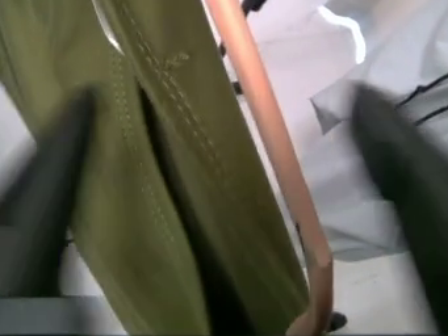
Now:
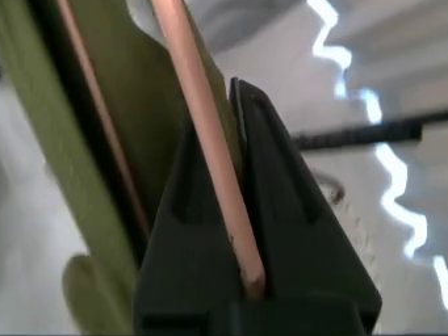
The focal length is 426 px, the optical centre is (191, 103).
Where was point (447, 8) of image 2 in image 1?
out of view
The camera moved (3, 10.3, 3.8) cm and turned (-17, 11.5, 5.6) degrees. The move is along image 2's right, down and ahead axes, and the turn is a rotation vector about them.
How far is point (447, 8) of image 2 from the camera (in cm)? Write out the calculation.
Same point in image 1: out of view, so can't triangulate
Estimated depth ~ 111.8 cm
